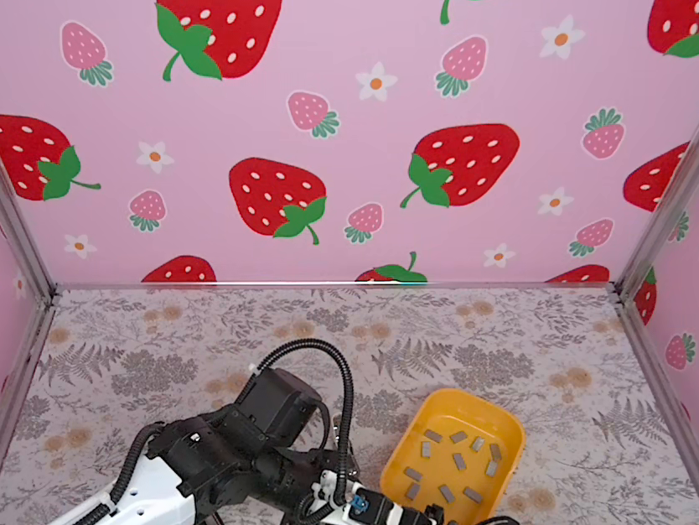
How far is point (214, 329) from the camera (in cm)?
117.8
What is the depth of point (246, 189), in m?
1.111
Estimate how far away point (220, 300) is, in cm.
121.9
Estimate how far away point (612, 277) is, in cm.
126.2
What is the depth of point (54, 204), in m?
1.115
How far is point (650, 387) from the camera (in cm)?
110.2
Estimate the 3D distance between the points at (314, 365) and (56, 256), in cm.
56.3
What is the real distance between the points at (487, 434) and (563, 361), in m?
0.241
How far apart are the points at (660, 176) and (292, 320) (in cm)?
70.7
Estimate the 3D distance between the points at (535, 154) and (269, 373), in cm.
73.5
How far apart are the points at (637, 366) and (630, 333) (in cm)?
9.5
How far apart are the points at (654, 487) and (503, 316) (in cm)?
40.1
